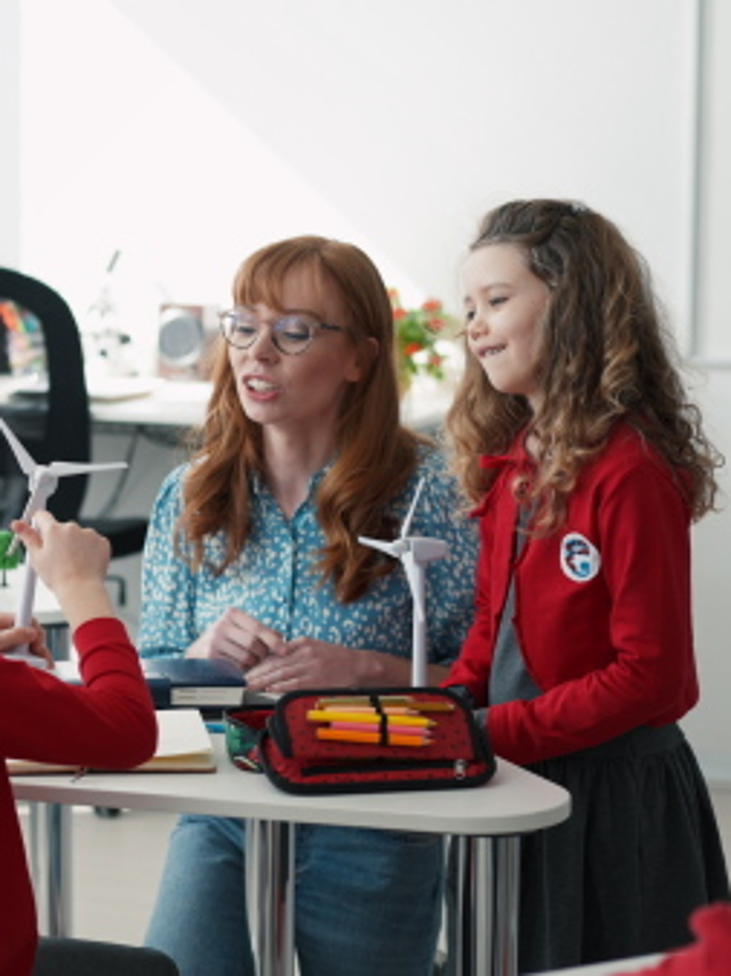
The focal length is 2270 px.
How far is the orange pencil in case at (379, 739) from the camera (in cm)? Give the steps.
Opposite edges: (314, 734), (432, 741)
Physical size parallel to the image plane ≈ 12.0 cm
Apparent size = sqrt((432 - 314)^2 + (741 - 734)^2) = 118 px
Depth = focal length * physical size / apparent size = 2270 * 12.0 / 118 = 230.8 cm
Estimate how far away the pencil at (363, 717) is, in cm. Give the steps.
Opposite edges: (306, 714), (435, 722)
Physical size parallel to the image plane ≈ 13.3 cm
Apparent size = sqrt((435 - 306)^2 + (722 - 714)^2) = 129 px
Depth = focal length * physical size / apparent size = 2270 * 13.3 / 129 = 234.0 cm
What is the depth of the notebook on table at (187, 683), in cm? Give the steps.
Opposite edges: (146, 682), (244, 680)
Physical size parallel to the image plane ≈ 11.0 cm
Apparent size = sqrt((244 - 146)^2 + (682 - 680)^2) = 98 px
Depth = focal length * physical size / apparent size = 2270 * 11.0 / 98 = 254.8 cm
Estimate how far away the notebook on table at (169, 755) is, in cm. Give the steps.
Opposite edges: (6, 762), (214, 758)
Physical size parallel to the image plane ≈ 21.6 cm
Apparent size = sqrt((214 - 6)^2 + (762 - 758)^2) = 208 px
Depth = focal length * physical size / apparent size = 2270 * 21.6 / 208 = 235.7 cm
